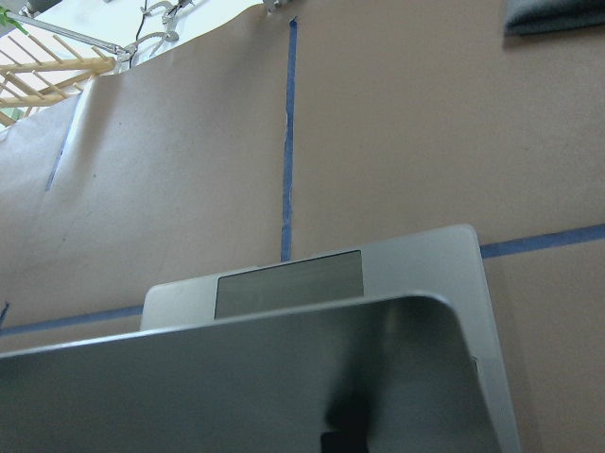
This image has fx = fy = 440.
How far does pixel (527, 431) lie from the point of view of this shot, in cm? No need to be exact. Pixel (527, 431) appears at a camera distance of 25 centimetres.
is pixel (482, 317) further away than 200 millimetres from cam yes
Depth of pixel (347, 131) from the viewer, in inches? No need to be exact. Pixel (347, 131) sits 16 inches from the camera.
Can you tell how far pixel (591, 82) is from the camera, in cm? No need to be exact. Along the camera's viewing axis, pixel (591, 82) is 33 centimetres out.
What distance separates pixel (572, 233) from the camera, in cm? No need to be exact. Measured from the camera, pixel (572, 233) is 29 centimetres away.
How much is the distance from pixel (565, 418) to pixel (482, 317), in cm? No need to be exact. The segment joining pixel (565, 418) and pixel (482, 317) has a length of 7 centimetres.
